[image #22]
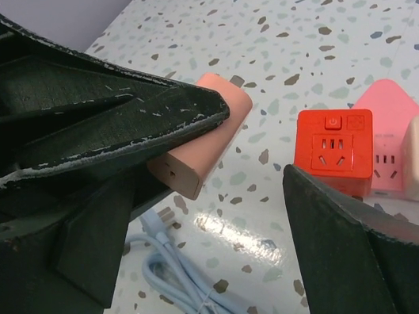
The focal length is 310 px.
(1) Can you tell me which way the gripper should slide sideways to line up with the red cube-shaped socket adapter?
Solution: right
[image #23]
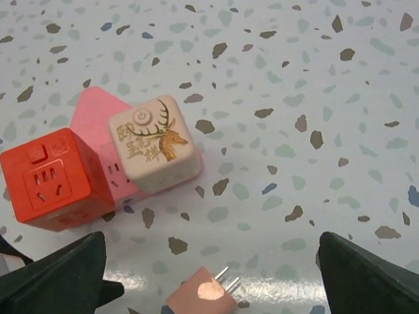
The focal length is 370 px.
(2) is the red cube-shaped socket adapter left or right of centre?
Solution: left
